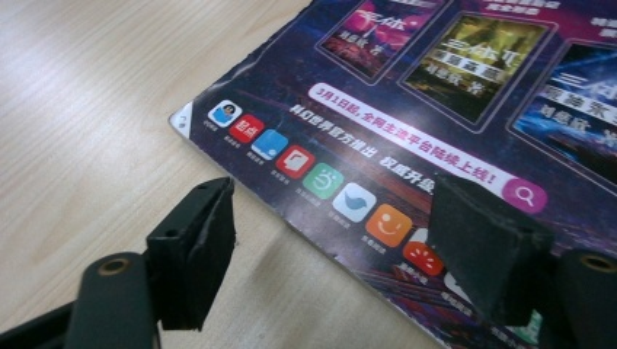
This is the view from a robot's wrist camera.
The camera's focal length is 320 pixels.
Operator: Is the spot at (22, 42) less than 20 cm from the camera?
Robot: nope
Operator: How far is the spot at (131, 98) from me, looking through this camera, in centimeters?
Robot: 18.0 cm
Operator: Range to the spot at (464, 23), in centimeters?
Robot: 15.3 cm
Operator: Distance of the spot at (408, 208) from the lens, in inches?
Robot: 4.6 in
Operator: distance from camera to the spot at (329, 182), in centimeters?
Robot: 12.7 cm
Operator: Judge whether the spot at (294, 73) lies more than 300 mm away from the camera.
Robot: nope
